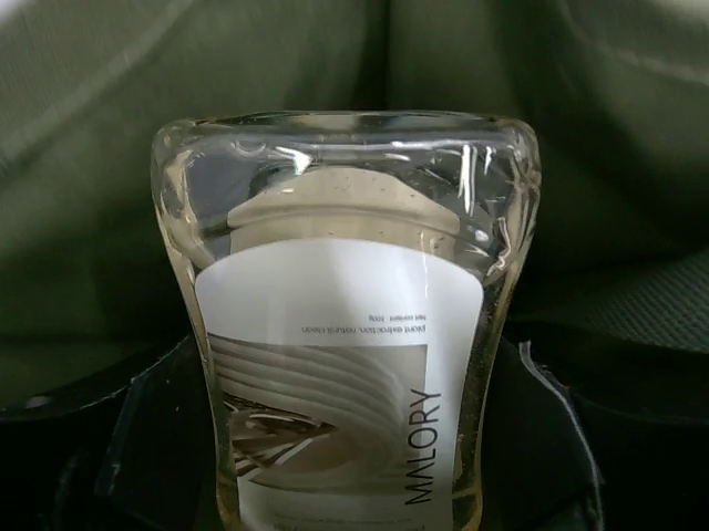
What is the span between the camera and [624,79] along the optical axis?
0.127 metres

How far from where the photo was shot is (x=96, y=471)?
7.2 centimetres

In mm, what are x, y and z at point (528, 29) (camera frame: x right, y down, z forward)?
(58, -80, 142)

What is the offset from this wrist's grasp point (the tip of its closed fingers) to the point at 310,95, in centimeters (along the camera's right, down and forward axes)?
(-1.9, -10.1, 5.2)

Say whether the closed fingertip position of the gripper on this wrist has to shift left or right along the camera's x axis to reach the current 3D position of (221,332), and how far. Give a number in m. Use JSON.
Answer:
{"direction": "left", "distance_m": 0.028}

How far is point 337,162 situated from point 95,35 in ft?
0.227

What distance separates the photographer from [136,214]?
0.522 ft

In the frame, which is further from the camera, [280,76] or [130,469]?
[280,76]

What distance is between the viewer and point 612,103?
5.46 inches

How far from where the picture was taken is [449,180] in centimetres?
8.7

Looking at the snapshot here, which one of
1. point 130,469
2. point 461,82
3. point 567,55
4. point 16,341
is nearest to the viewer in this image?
point 130,469

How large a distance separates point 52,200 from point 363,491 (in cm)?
11.9

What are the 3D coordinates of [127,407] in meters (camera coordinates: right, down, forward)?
(-0.044, 0.026, 0.082)

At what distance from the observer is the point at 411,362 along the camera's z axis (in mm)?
95

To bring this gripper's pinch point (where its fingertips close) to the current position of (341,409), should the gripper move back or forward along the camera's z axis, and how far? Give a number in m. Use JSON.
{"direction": "back", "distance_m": 0.054}

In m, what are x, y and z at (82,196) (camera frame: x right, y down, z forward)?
(-0.086, -0.023, 0.134)

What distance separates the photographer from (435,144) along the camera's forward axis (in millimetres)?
86

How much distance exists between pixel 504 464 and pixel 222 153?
102mm

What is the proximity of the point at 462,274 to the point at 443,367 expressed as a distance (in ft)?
0.071

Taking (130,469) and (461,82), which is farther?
(461,82)

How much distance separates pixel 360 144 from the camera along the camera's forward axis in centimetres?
8.5

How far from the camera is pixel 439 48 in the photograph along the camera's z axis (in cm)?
19.3

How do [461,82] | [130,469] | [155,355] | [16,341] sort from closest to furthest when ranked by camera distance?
[130,469], [155,355], [16,341], [461,82]

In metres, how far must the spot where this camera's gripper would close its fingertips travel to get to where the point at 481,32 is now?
0.122

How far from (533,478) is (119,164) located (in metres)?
0.146

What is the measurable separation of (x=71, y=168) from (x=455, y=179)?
0.357ft

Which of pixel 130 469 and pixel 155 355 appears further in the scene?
pixel 155 355
